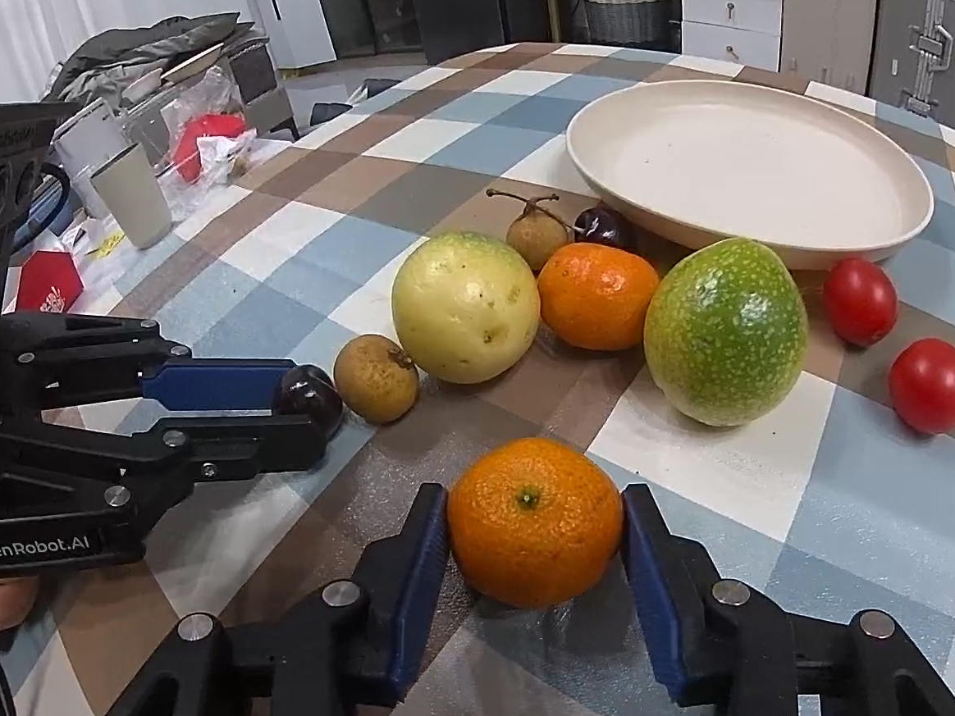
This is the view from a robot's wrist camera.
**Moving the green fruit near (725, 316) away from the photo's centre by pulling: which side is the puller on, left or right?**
Right.

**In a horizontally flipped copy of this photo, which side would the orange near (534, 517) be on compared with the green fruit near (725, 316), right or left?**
Right.

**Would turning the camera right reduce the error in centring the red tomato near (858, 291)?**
Yes.

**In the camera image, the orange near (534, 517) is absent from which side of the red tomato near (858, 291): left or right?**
Right.

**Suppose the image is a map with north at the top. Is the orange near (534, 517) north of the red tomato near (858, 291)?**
No.

